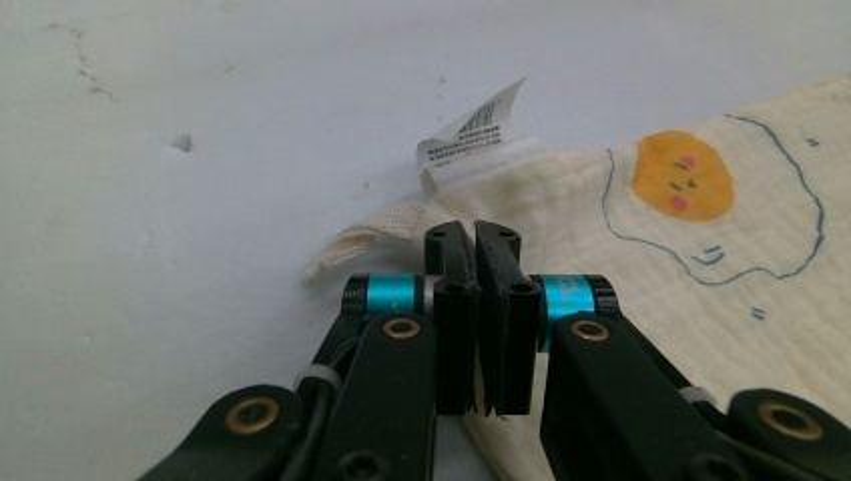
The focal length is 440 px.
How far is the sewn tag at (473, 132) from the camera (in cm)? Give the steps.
Real span: about 1.5 cm
Opposite edges: (466, 113), (488, 169)
Span in pixels = sqrt((488 - 466)^2 + (169 - 113)^2) = 60 px
Distance from the camera = focal length * real span / span in pixels = 440 * 1.5 / 60 = 11.0 cm
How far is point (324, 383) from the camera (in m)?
0.07
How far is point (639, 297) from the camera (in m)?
0.12
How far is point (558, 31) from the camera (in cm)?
17.6
